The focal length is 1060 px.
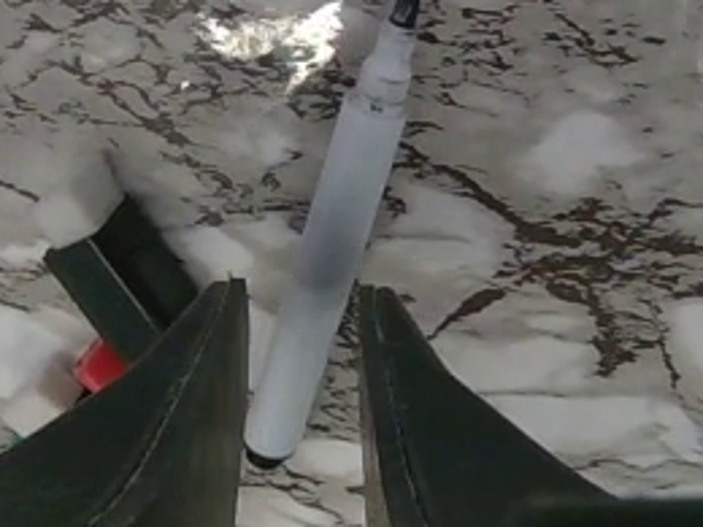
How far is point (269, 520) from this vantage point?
0.661ft

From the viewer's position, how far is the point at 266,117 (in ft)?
0.50

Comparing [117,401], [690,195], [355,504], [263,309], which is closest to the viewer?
[117,401]

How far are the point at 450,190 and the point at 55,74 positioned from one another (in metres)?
0.06

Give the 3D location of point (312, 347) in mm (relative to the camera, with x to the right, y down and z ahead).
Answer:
(-6, 13, 169)

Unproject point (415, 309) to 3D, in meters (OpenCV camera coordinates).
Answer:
(0.010, 0.007, 0.167)

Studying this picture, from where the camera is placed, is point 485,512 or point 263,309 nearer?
point 485,512

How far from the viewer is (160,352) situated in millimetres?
115

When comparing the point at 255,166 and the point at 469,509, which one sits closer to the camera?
the point at 469,509

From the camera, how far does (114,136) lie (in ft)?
0.53

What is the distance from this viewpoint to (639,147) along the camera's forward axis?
0.14 meters

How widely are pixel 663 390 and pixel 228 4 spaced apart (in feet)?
0.29

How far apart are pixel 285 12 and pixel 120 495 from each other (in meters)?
0.08

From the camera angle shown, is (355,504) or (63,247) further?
(355,504)

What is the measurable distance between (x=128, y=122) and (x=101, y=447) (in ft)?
0.26

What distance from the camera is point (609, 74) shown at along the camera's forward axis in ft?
0.45

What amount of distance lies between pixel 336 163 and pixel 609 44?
0.04 metres

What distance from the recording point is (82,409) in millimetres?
99

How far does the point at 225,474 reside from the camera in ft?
0.41

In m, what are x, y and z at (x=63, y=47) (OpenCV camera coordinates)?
(-0.042, -0.032, 0.154)

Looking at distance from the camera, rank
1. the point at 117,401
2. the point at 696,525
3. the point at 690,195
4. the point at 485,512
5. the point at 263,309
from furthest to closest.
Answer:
the point at 263,309, the point at 690,195, the point at 117,401, the point at 485,512, the point at 696,525

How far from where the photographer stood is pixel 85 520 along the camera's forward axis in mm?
71
